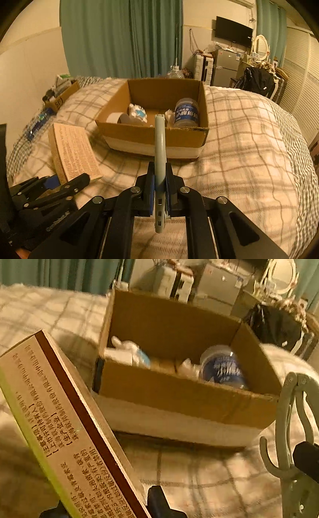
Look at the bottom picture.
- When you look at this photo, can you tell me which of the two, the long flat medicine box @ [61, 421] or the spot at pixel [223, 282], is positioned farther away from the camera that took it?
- Probably the spot at pixel [223, 282].
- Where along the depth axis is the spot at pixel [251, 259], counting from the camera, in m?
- That's 2.043 m.
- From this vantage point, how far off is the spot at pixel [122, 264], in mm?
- Estimated at 2062 mm.
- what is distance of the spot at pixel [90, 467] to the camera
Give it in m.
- It's about 0.082 m away.
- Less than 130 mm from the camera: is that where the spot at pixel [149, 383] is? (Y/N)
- N
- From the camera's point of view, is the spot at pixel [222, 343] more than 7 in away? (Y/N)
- Y
